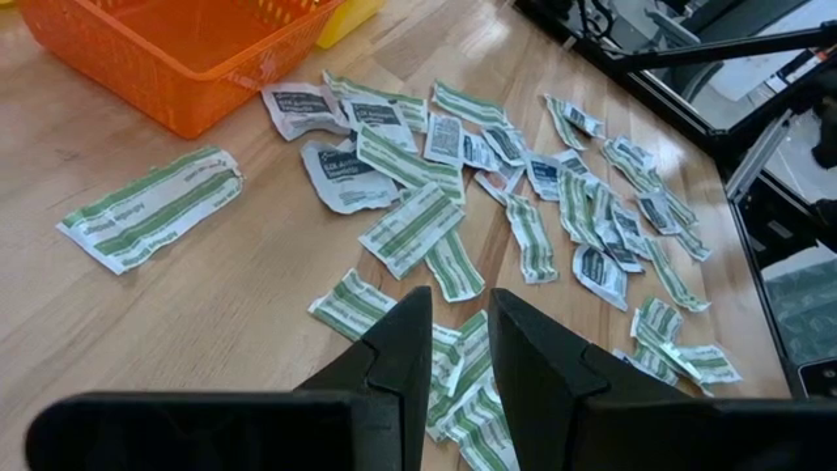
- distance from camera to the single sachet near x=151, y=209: 20.3 cm
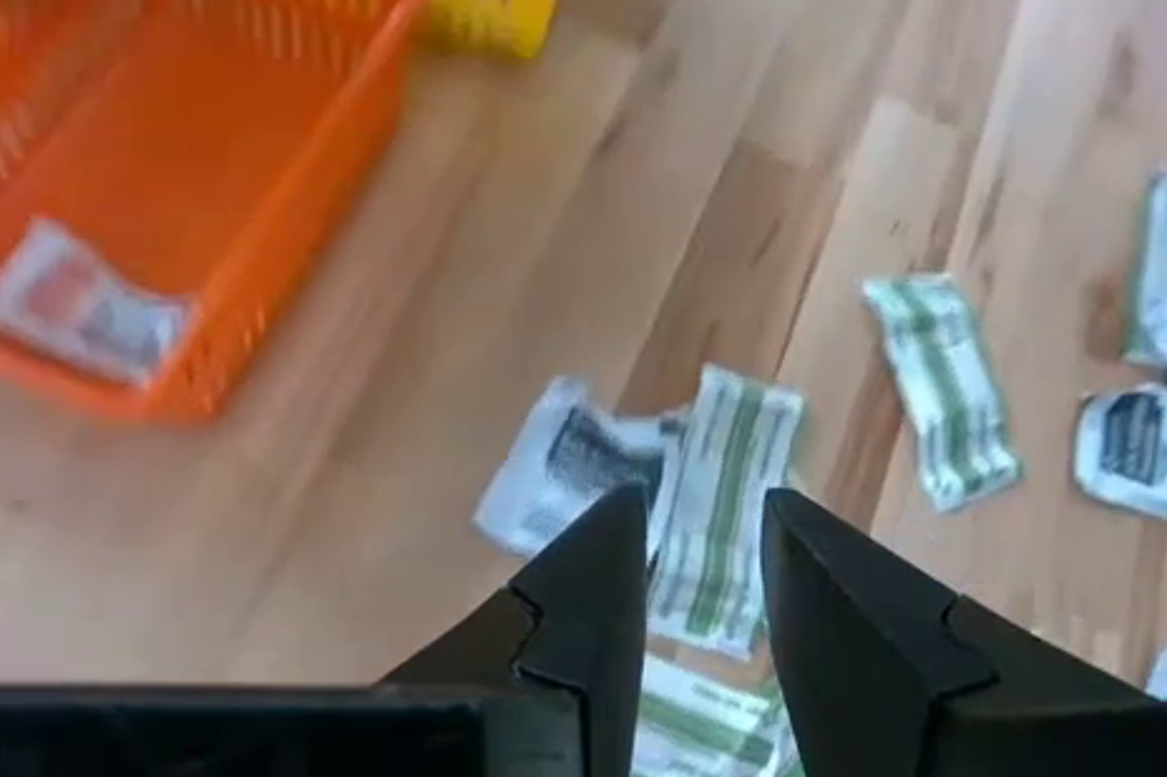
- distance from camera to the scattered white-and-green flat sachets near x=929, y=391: 27.2 cm
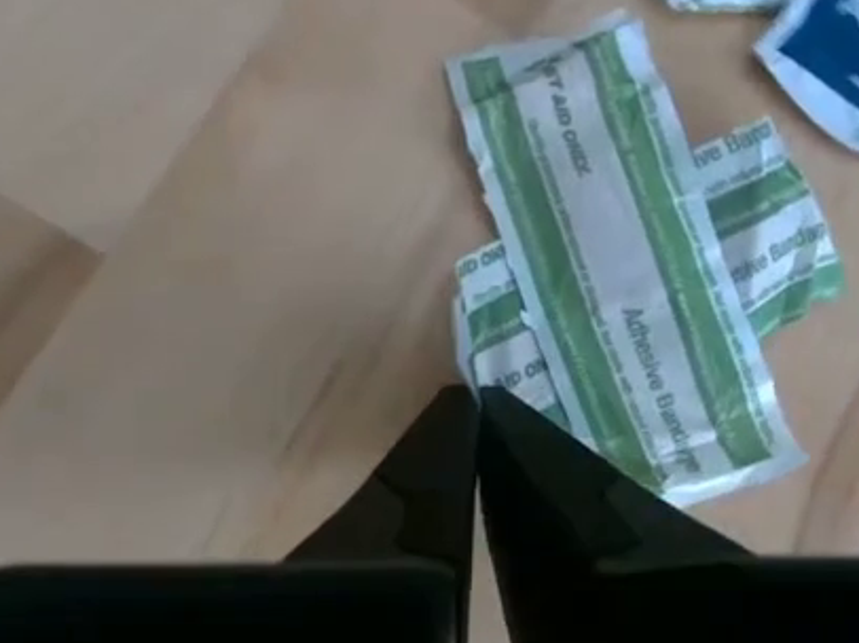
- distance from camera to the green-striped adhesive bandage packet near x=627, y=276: 11.8 cm
